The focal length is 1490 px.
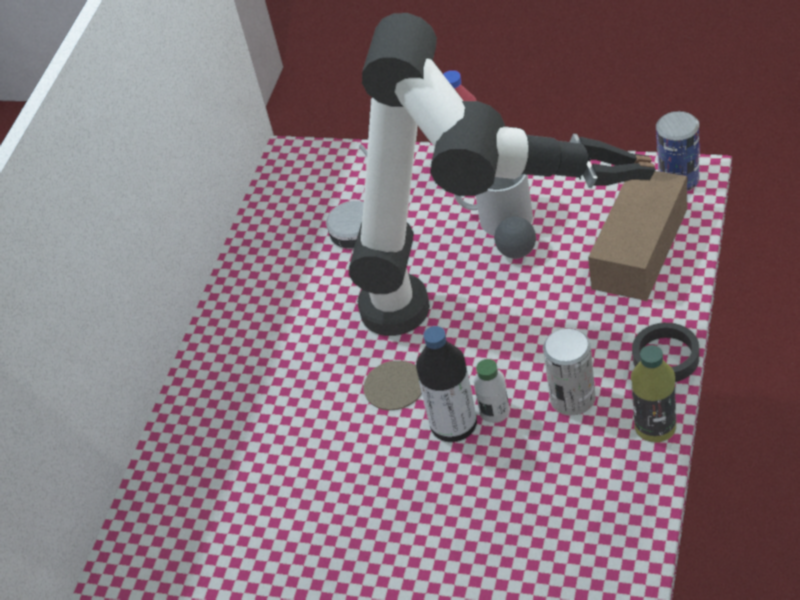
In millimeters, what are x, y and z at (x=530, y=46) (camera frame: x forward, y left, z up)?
(4063, -356, 692)

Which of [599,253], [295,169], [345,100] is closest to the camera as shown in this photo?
[599,253]

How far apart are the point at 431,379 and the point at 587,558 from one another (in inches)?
12.55

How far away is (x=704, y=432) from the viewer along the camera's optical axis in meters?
3.11

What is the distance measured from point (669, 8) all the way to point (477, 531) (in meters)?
2.41

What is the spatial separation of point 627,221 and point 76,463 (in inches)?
35.31

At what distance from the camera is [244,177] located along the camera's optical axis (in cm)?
256.5

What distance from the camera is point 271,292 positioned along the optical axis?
240.3cm

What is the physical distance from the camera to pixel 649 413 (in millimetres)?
2039

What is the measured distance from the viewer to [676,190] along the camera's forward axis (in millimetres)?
2309

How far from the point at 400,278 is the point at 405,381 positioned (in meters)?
0.16

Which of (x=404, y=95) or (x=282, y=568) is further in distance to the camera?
(x=282, y=568)

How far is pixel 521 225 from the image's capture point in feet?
7.63

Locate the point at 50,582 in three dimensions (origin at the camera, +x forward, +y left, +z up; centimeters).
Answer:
(200.6, 47.1, -38.1)

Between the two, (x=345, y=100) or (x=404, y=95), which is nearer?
(x=404, y=95)

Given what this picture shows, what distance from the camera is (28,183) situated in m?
1.88

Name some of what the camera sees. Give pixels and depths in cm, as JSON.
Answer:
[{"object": "can", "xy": [345, 223], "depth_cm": 243.3}]

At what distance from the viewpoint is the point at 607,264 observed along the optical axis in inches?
88.12
